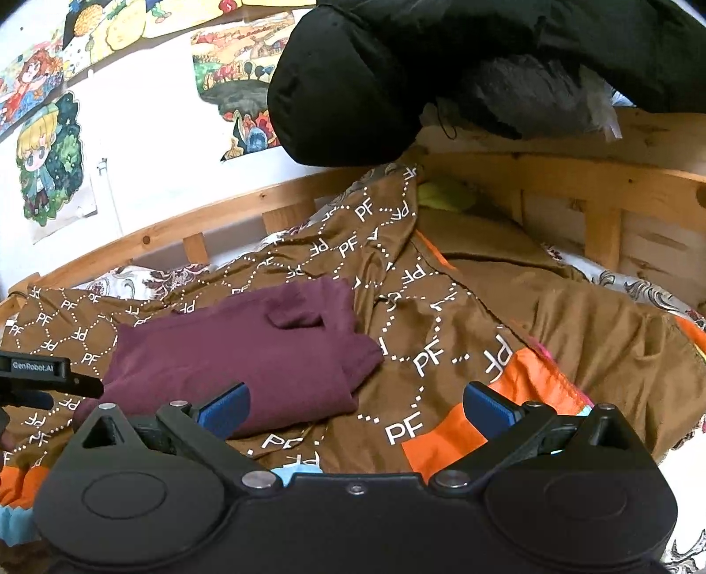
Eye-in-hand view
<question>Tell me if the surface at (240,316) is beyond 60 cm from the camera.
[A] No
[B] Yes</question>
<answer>A</answer>
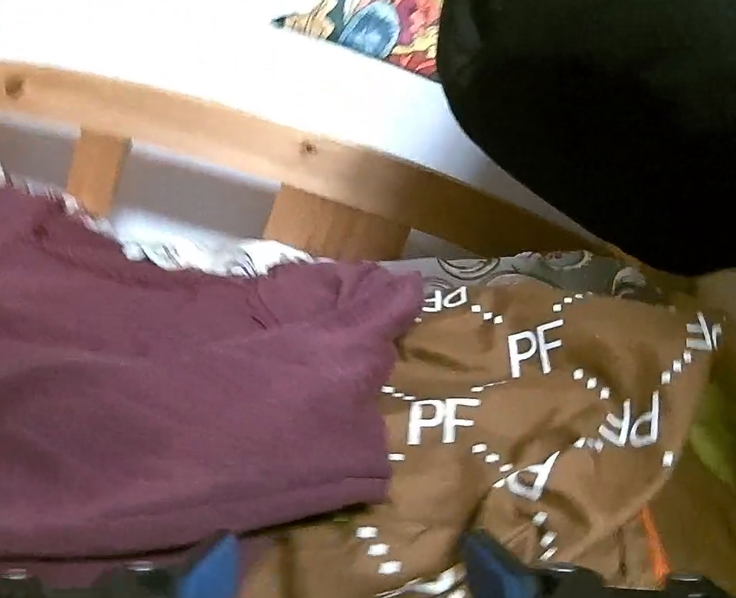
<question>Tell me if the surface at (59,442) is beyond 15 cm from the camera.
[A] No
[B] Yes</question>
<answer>B</answer>
